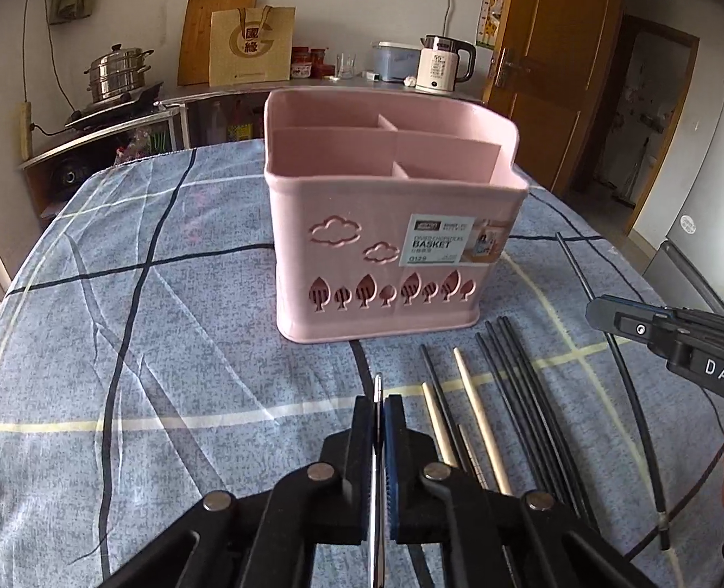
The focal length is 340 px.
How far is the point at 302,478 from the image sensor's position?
0.236 feet

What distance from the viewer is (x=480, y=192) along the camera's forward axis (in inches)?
6.40

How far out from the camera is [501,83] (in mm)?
1079

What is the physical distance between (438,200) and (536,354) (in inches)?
5.49

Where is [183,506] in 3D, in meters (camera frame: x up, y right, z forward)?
(-0.105, -0.092, 0.126)

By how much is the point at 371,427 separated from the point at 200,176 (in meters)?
0.407

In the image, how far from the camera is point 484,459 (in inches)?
6.34

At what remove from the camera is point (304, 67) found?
1147 mm

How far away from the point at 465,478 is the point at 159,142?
131.6 cm

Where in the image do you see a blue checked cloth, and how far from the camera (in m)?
(137, 326), 0.204 m

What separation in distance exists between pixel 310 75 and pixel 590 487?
1.530m

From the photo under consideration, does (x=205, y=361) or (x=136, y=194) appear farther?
(x=136, y=194)

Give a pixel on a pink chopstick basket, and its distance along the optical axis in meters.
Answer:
[392,239], 0.177 meters

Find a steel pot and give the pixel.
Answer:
[118, 74]

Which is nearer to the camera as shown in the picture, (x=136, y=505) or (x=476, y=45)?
(x=136, y=505)

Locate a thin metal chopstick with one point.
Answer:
(378, 543)

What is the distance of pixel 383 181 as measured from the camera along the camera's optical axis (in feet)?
0.491

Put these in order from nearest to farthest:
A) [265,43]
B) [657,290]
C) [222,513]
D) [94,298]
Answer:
1. [222,513]
2. [94,298]
3. [657,290]
4. [265,43]

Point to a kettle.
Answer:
(444, 71)

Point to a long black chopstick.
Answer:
[622,369]

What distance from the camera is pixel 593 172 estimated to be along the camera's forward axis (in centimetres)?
259.5

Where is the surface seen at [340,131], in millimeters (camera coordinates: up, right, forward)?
(92, -13, 173)

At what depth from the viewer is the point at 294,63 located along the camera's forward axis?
1.135 m
